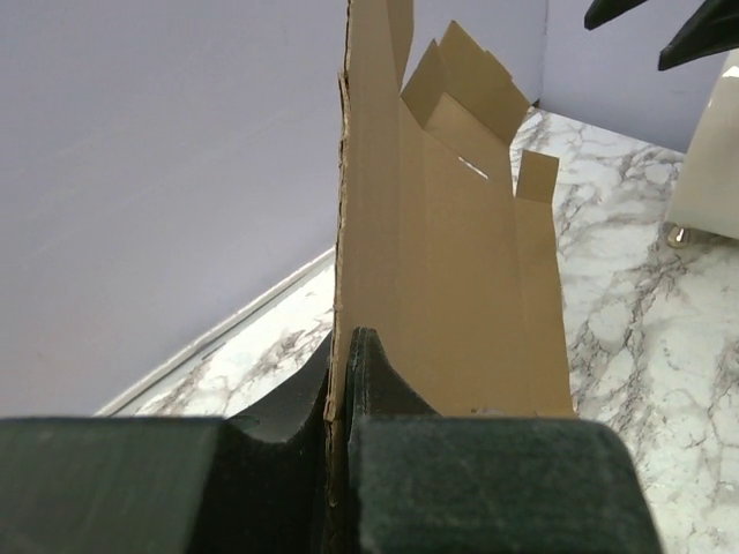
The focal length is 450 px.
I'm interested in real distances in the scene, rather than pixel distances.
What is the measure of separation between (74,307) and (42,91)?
0.24 m

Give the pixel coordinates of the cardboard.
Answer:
[449,289]

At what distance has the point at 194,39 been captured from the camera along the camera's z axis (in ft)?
1.56

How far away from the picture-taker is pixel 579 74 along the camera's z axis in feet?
2.85

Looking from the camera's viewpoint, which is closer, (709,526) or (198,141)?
(709,526)

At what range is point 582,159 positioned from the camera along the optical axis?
2.611 feet

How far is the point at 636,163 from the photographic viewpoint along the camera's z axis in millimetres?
764

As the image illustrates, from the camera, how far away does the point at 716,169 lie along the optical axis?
50.7 cm

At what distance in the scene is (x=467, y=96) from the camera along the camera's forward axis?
44.8 cm

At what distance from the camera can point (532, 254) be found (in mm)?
521

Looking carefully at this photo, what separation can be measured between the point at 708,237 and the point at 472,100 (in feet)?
1.42

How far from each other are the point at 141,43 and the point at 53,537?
0.53 meters

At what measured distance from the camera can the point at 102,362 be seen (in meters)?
0.59

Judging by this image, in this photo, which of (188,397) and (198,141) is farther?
(188,397)

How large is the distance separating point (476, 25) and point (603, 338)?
0.54 meters

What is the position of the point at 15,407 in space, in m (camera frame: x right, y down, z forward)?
(-0.434, 0.151, 0.542)

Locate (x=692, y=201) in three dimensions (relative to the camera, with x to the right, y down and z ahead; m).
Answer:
(0.392, -0.101, 0.551)

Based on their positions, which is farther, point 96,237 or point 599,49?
point 599,49
